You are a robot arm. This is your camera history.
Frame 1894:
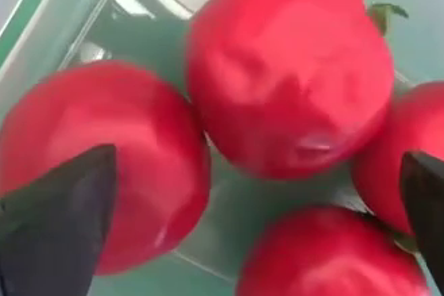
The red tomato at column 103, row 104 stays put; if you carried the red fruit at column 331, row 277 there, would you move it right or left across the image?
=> left
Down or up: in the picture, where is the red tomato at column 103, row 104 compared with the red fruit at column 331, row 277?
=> up
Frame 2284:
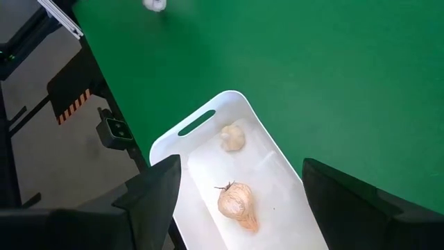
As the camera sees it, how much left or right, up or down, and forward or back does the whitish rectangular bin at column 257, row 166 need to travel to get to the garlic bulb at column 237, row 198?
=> left by 3.0 centimetres / down by 3.1 centimetres / back by 4.2 centimetres
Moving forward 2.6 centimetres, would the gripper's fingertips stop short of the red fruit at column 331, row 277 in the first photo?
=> no
